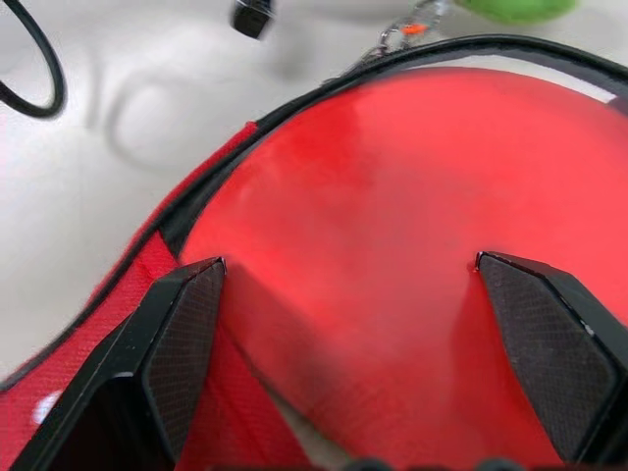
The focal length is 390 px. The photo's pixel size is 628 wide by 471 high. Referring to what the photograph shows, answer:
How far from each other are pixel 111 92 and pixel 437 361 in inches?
6.58

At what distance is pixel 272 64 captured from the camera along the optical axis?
0.543ft

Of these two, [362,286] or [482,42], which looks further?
[482,42]

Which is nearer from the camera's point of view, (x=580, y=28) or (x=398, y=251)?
(x=398, y=251)

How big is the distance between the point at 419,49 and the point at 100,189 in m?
0.12

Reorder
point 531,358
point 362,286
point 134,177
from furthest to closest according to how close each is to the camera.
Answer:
point 134,177 → point 362,286 → point 531,358

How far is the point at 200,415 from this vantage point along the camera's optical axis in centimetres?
8.3

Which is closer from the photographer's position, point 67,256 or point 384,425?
point 384,425

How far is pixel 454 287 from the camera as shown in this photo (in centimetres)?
10.0

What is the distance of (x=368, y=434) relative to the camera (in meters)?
0.08

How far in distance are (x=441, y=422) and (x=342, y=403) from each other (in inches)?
0.86

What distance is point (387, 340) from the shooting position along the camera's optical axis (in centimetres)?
9.5

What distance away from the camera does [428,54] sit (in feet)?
0.45

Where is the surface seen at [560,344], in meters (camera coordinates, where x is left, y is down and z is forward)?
(-0.046, 0.020, 0.069)

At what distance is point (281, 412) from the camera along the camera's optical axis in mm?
88

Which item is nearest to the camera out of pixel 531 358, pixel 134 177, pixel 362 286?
pixel 531 358

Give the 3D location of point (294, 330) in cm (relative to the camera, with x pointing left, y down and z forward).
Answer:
(0.4, 2.4, 9.7)

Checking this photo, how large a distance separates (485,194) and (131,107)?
14.2 cm

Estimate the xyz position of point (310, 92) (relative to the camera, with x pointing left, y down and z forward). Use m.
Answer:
(-0.001, -0.053, 0.144)

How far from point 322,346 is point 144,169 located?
0.316 feet

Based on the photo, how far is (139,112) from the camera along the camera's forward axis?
0.16 m

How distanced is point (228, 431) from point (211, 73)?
0.472 ft

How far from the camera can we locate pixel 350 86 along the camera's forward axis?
0.470 feet
